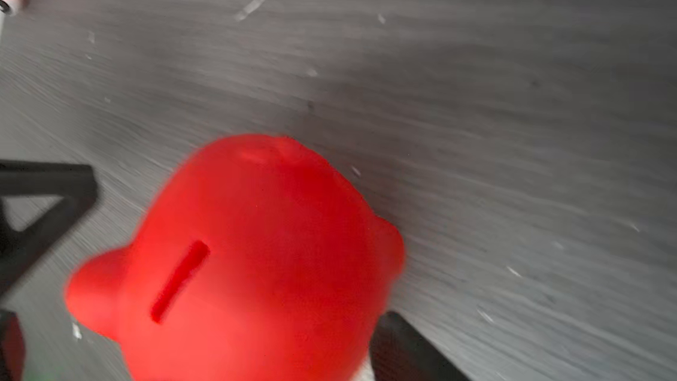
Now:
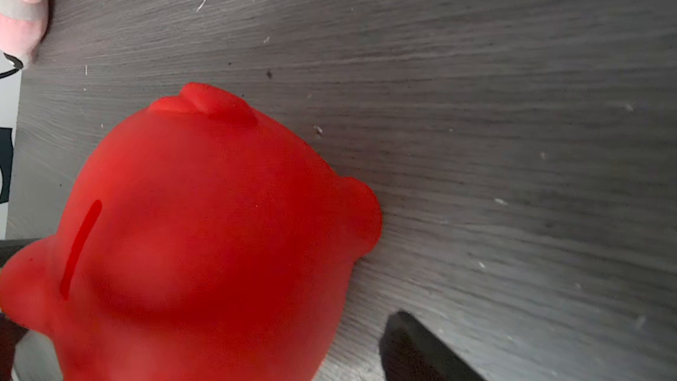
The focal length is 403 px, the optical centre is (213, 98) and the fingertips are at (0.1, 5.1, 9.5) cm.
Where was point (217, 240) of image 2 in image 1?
[306, 289]
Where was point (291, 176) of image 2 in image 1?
[357, 231]
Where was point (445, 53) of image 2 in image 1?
[488, 138]
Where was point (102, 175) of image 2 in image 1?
[197, 214]
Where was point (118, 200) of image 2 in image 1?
[221, 245]
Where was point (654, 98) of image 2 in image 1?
[654, 225]
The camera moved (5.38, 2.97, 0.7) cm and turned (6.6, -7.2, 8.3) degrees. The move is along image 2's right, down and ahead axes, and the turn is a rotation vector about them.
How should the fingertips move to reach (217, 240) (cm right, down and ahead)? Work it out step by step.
Match in image 1: (306, 289)
Lens distortion: small
Corrected for the turn = (306, 289) rotated by (-6.6, 7.2, -8.3) degrees = (403, 338)
Shift in x = 403 - 217 = 186 px
Pixels from centre = 403 - 213 = 190 px
Depth = (focal length × move right - pixels from centre × move ahead) / shift = (403 × 5.38 - 190 × 0.7) / 186 = (2168.14 - 133) / 186 = 2035.14 / 186 = 10.9 cm
Right of the camera ≈ 0.1 cm
Down from the camera ≈ 3.6 cm
Offset = (right, down, depth) - fingertips = (0.1, 3.6, 10.9) - (0.1, 5.1, 9.5) = (0.0, -1.5, 1.4) cm
Between the fingers? no
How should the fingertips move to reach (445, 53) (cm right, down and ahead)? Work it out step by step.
Match in image 1: (488, 138)
Lens distortion: small
Corrected for the turn = (488, 138) rotated by (-6.6, 7.2, -8.3) degrees = (581, 143)
Shift in x = 581 - 445 = 136 px
Pixels from centre = 581 - 213 = 368 px
Depth = (focal length × move right - pixels from centre × move ahead) / shift = (403 × 5.38 - 368 × 0.7) / 136 = (2168.14 - 257.6) / 136 = 1910.54 / 136 = 14.0 cm
Right of the camera = (x - centre x) × depth / focal length = (445 - 213) × 14.0 / 403 = 8.1 cm
Down from the camera = (y - centre y) × depth / focal length = (53 - 98) × 14.0 / 403 = -1.6 cm
Offset = (right, down, depth) - fingertips = (8.1, -1.6, 14.0) - (0.1, 5.1, 9.5) = (8.0, -6.7, 4.5) cm
Between the fingers? no
